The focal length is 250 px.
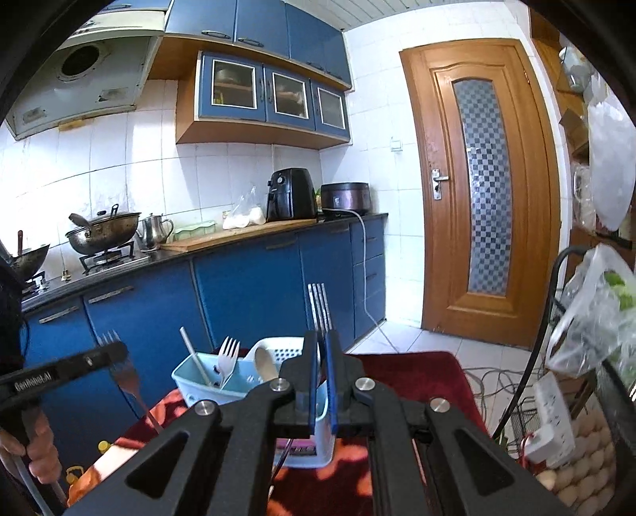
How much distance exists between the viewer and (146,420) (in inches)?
11.81

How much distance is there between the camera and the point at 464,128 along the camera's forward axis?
999mm

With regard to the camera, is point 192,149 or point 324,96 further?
point 324,96

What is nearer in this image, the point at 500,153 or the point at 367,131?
the point at 500,153

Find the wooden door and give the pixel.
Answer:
[481, 191]

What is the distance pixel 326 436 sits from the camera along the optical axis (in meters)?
0.24

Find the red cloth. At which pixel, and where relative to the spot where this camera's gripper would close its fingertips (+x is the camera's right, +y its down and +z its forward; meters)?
(417, 377), offset (0.184, 0.154, 0.271)

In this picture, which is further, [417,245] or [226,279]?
[417,245]

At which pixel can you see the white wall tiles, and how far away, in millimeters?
(247,167), 1317 millimeters

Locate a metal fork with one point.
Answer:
[320,308]

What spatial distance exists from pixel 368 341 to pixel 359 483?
1.36 m

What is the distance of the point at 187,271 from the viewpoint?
2.261 ft

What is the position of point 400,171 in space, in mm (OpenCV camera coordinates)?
(517, -663, 1387)

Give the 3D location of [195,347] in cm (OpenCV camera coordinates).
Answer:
(-41.9, 24.3, 72.8)

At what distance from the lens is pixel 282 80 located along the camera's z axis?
40.39 inches

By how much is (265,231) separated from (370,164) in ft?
3.39

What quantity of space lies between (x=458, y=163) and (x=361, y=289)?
0.95 m

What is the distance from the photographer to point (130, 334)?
1.817 feet

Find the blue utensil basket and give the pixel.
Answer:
(191, 379)

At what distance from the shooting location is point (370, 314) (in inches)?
61.87

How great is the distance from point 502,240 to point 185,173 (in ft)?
5.75

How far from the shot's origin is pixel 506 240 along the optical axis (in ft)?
3.46
